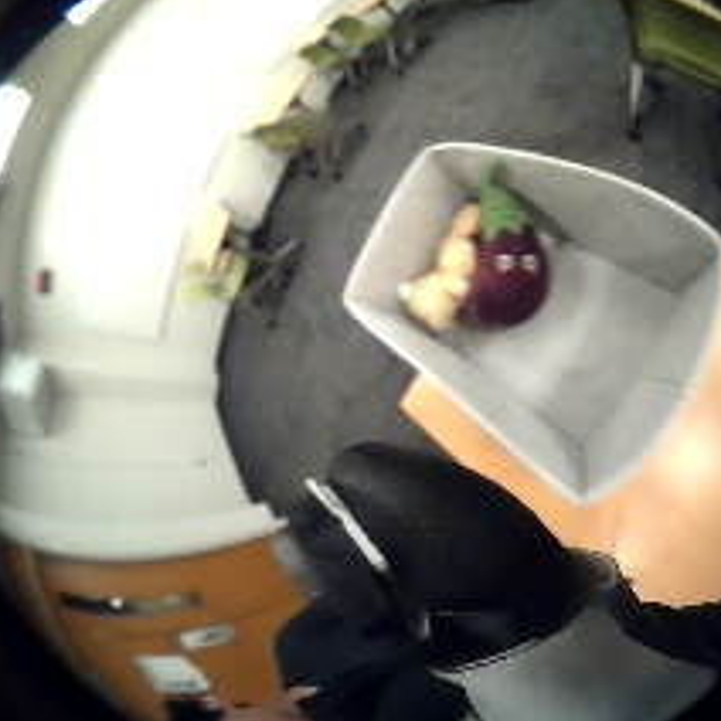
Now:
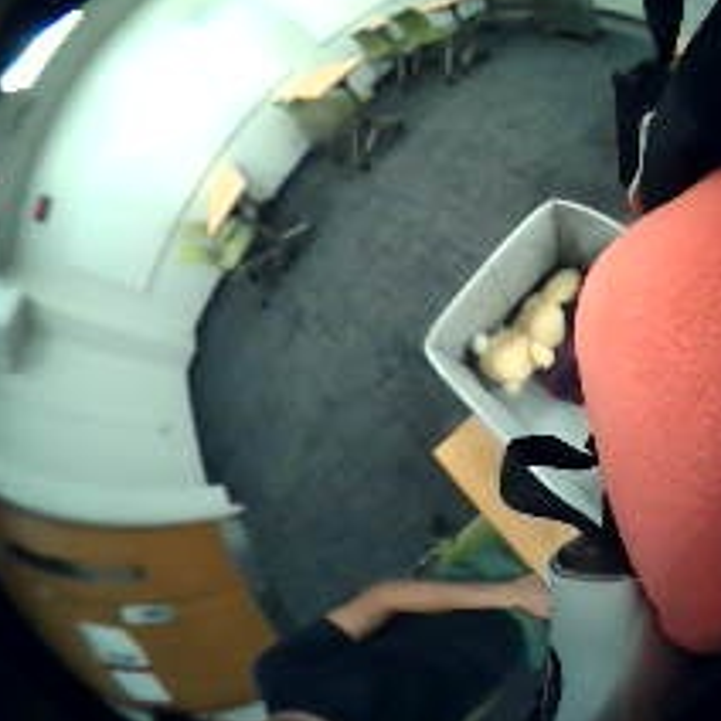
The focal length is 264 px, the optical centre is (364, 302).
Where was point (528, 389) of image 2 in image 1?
[463, 322]
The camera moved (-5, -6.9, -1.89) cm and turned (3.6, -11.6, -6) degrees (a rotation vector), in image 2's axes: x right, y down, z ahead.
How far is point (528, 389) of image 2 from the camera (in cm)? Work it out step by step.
Same point in image 1: (463, 322)
Lens distortion: too large to triangulate
Depth by eye: about 35.6 cm
